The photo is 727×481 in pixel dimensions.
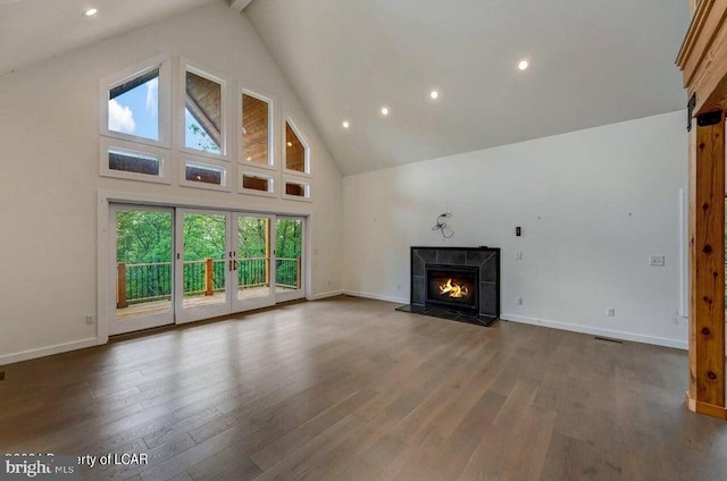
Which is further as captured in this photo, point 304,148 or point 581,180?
point 304,148

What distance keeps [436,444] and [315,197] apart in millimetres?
5708

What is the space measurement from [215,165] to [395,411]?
482cm

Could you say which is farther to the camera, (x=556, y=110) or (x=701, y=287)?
(x=556, y=110)

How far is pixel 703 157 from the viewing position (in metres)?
2.34

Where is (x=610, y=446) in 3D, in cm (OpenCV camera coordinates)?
(167, 140, 198)

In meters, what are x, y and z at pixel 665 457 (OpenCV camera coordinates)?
(1.93, 1.39, 1.88)

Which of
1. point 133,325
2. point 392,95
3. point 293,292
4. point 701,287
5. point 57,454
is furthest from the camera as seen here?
point 293,292

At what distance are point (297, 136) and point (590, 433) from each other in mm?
6654

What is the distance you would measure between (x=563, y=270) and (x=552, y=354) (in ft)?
5.30

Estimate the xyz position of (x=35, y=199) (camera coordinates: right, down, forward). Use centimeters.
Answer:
(-390, -49, 348)

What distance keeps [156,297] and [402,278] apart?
15.0ft

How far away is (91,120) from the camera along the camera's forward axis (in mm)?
3871

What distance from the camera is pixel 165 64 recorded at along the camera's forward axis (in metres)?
4.55

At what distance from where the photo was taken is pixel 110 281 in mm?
4047

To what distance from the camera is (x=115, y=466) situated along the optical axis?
1.78 metres

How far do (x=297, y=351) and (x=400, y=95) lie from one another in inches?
176

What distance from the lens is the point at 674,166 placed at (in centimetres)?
384

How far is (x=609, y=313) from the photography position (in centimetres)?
424

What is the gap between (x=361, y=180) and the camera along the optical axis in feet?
24.0

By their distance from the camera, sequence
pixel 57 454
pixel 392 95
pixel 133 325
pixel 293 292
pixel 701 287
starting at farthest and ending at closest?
pixel 293 292 > pixel 392 95 > pixel 133 325 > pixel 701 287 > pixel 57 454

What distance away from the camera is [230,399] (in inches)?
100
